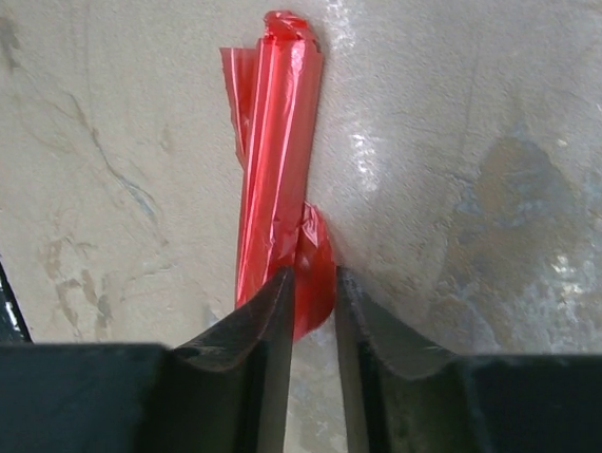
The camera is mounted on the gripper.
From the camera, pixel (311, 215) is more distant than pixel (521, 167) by 1.2 inches.
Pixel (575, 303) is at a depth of 4.8 inches.
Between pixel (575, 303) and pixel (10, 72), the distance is 9.7 inches.
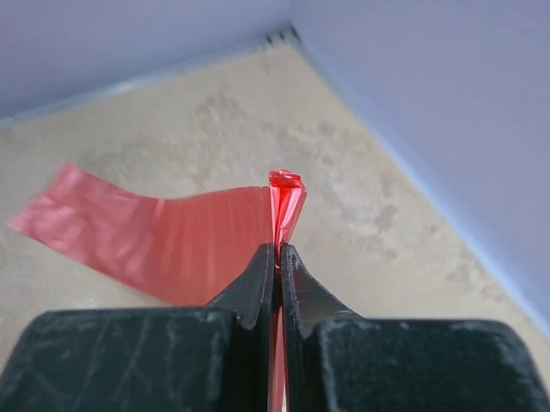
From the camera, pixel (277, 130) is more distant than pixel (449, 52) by 4.9 inches.
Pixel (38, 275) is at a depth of 16.0 inches.
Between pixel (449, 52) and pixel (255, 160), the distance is 11.5 inches.
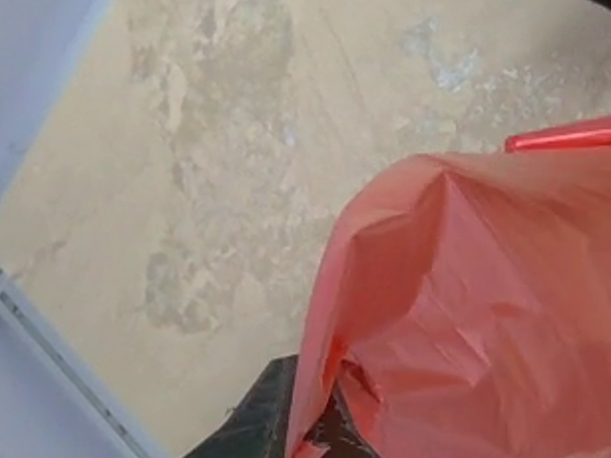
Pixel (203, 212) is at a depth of 22.8 inches.
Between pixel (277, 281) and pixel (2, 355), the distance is 11.2 inches.
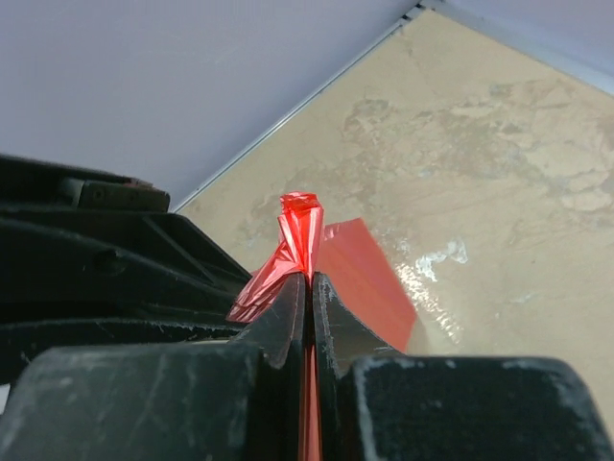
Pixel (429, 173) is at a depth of 18.7 inches.
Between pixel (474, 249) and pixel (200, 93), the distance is 18.2 inches.
